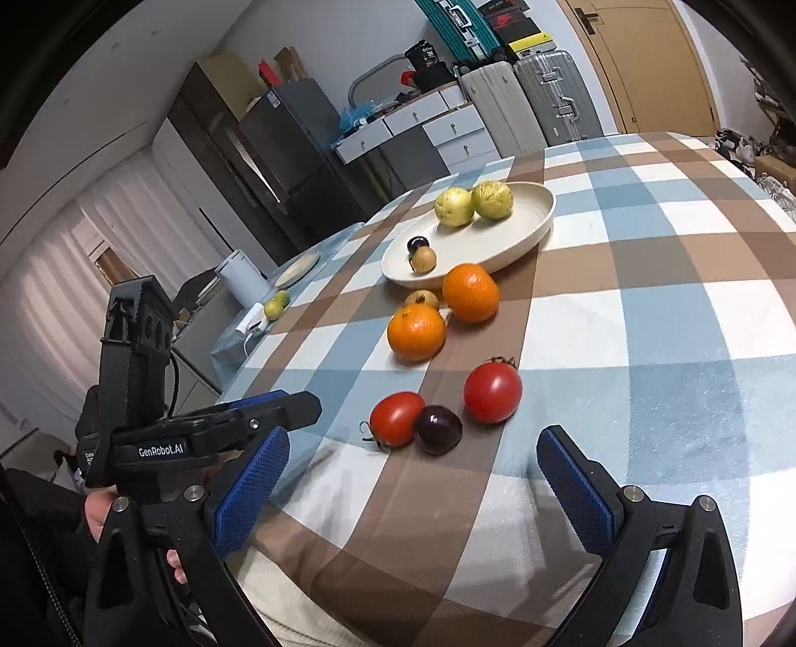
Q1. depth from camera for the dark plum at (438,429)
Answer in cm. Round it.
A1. About 15 centimetres.

